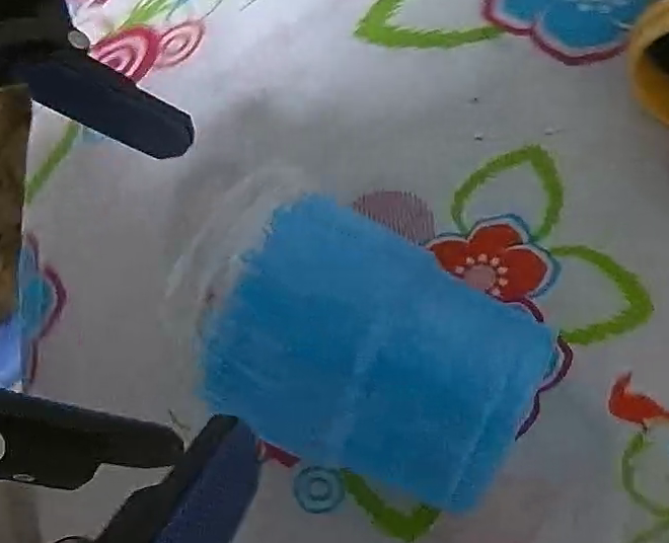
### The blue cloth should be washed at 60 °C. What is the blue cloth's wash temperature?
60 °C

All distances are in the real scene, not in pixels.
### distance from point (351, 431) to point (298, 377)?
0.6 inches.

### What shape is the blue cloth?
It is roughly rectangular.

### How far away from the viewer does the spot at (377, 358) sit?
5.1 inches.

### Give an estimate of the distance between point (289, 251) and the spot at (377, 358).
1.2 inches.

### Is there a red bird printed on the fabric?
Yes, at the right side.

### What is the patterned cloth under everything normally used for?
It is normally used to cover and protect a surface such as a table.

